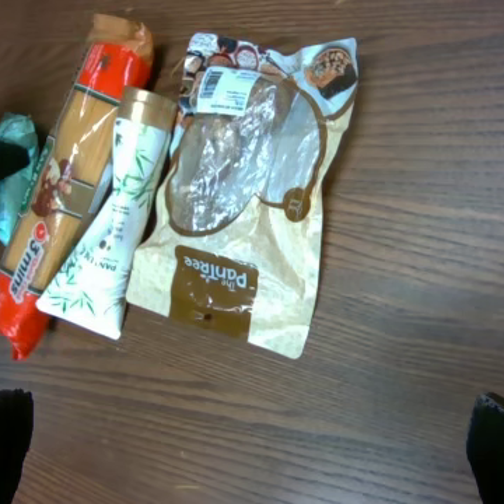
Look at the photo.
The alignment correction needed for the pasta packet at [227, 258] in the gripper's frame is 1.6 centimeters to the left and 7.7 centimeters down.
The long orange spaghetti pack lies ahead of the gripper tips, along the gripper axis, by 26.9 centimeters.
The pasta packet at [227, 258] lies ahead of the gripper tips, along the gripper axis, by 23.8 centimeters.
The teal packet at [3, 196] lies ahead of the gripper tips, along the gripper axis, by 34.7 centimeters.
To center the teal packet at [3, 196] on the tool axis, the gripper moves 23.8 centimeters to the left and 6.4 centimeters down.
